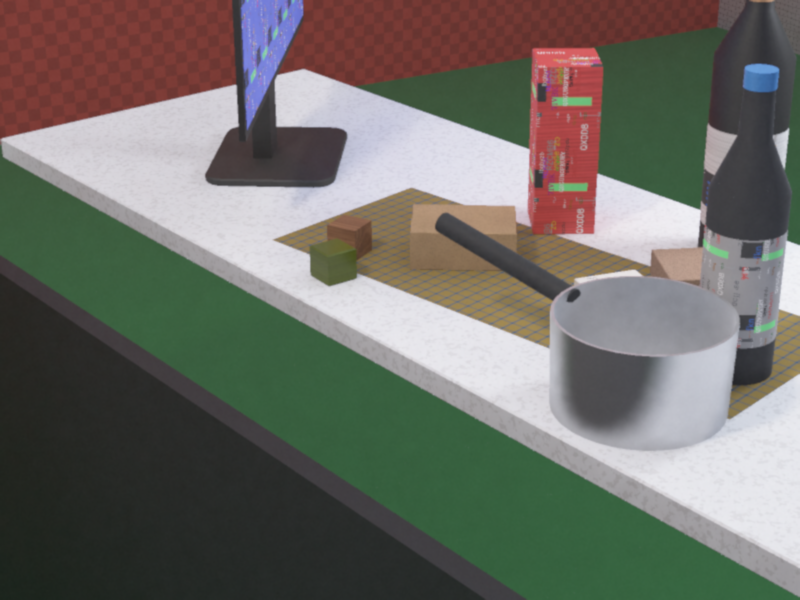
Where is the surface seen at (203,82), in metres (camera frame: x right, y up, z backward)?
(-0.585, 0.648, -4.477)

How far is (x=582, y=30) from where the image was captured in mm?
5091

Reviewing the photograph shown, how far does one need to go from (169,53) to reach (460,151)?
8.224 ft

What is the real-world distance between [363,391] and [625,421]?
1.608 metres

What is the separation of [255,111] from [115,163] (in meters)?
0.311

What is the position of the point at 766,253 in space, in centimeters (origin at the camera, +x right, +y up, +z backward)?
(33.7, 4.3, -138.3)

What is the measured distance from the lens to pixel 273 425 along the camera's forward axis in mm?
2784

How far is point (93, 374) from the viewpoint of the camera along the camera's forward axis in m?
1.331

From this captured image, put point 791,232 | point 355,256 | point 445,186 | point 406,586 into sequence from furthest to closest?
point 791,232
point 445,186
point 355,256
point 406,586

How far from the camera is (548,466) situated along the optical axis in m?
2.648

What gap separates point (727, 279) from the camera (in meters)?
1.398

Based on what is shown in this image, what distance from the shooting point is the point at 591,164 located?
5.732 feet

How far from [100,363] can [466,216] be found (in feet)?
1.789

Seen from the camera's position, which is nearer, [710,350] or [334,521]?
[334,521]

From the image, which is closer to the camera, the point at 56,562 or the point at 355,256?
the point at 56,562

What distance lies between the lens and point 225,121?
218.1cm

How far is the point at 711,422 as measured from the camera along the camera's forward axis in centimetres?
134.1
